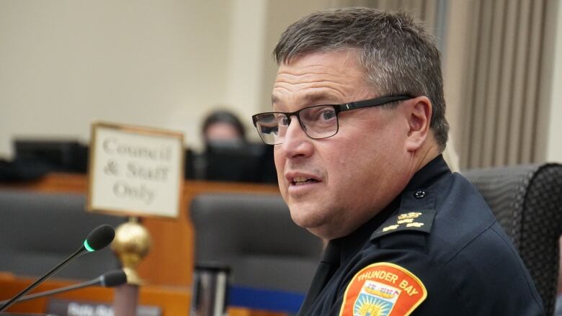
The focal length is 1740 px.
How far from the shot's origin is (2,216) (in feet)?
20.0

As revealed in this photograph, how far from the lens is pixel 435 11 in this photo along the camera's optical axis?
4348mm

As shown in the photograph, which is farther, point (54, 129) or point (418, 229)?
point (54, 129)

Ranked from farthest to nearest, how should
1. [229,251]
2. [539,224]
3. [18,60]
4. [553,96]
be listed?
[18,60] > [229,251] > [553,96] > [539,224]

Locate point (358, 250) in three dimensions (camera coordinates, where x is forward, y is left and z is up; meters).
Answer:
(2.80, -0.12, -0.15)

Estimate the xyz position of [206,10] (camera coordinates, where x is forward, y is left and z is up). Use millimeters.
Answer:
(13703, 587, 1163)

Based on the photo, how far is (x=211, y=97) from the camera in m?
13.8

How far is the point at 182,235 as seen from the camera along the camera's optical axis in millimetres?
6914

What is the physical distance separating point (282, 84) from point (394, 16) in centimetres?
22

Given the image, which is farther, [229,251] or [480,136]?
[229,251]

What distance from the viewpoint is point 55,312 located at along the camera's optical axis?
4.79 meters

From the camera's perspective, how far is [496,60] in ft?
13.8

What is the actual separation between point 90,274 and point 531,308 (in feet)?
11.2

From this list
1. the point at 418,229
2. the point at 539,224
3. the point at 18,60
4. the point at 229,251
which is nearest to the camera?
the point at 418,229

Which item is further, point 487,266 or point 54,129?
point 54,129

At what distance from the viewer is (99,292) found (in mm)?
4848

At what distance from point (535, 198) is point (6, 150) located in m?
9.44

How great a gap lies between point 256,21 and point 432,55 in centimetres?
1071

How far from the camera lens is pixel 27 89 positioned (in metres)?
12.4

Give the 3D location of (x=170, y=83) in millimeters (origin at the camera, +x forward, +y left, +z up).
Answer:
(13359, 849, 575)

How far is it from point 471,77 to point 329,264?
54.8 inches

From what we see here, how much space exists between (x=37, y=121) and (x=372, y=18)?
32.2ft

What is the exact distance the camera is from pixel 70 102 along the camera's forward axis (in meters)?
12.7
